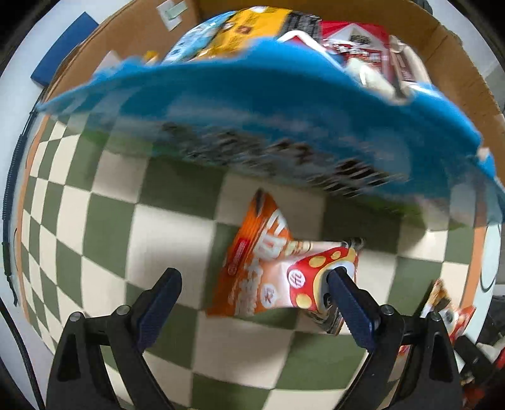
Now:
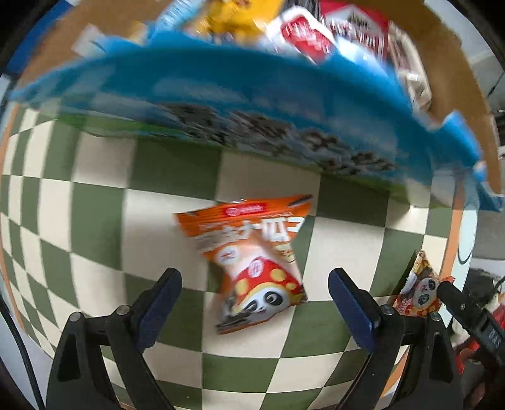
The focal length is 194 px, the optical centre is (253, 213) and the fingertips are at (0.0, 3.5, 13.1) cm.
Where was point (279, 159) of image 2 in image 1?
[280, 182]
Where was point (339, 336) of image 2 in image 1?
[343, 371]
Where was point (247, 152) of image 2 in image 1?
[249, 174]
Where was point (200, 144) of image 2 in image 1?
[206, 165]
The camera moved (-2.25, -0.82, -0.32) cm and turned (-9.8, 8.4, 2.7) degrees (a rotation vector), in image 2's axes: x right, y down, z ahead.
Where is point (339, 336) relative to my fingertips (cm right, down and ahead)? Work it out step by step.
Same point in image 1: (343, 371)
Lens distortion: too large to triangulate
Depth ≈ 16.8 cm
Right of the camera ≈ 9.6 cm
Down from the camera ≈ 13.8 cm
Offset = (right, down, depth) − fingertips = (9.6, 13.8, 16.8) − (0.0, 3.5, 13.1) = (9.6, 10.3, 3.7) cm
Between the fingers? no
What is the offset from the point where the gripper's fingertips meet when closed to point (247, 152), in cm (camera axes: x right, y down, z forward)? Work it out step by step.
Same point in image 1: (249, 174)
Lens distortion: small
Corrected for the turn = (249, 174) rotated by (9.8, -8.4, -2.7) degrees = (216, 138)
Disparity in x = 216 − 247 = -31 px
Pixels from centre = 216 − 253 = -37 px
Depth = (focal length × move right − pixels from centre × move ahead) / disparity = (194 × (-2.25) − (-37) × (-0.32)) / (-31) = (-436.5 − 11.84) / (-31) = -448.34 / (-31) = 14.5 cm
Right of the camera = (x − centre x) × depth / focal length = (247 − 253) × 14.5 / 194 = -0.4 cm
Down from the camera = (y − centre y) × depth / focal length = (152 − 213) × 14.5 / 194 = -4.6 cm
Offset = (right, down, depth) − fingertips = (-0.4, -4.6, 14.5) − (0.0, 3.5, 13.1) = (-0.4, -8.1, 1.4) cm
Between the fingers? no
